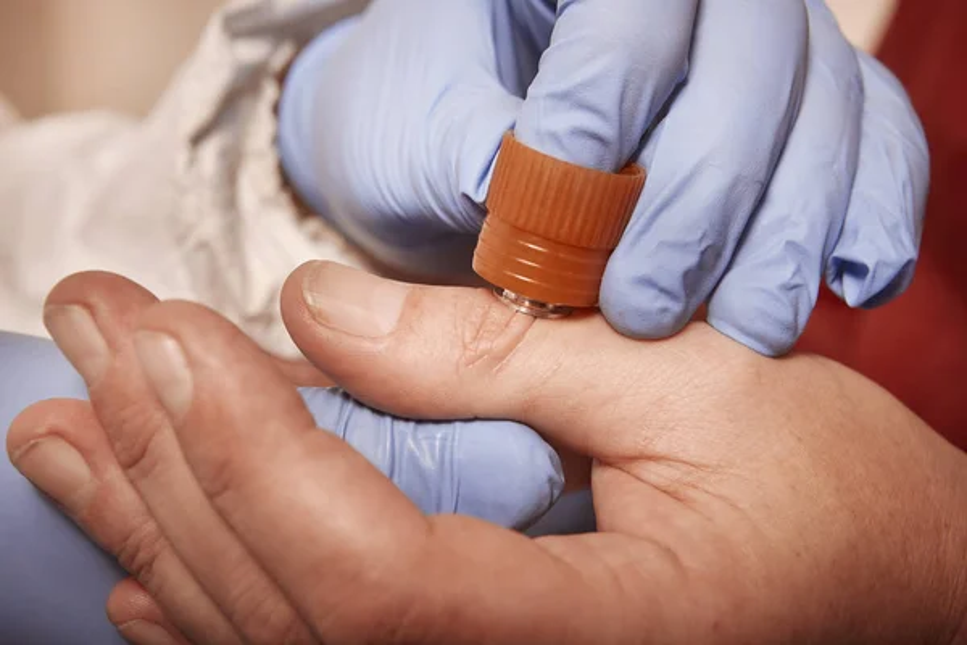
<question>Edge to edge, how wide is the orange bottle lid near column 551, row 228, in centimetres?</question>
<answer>2.3 centimetres</answer>
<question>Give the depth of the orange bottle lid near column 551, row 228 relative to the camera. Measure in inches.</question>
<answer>7.0 inches</answer>
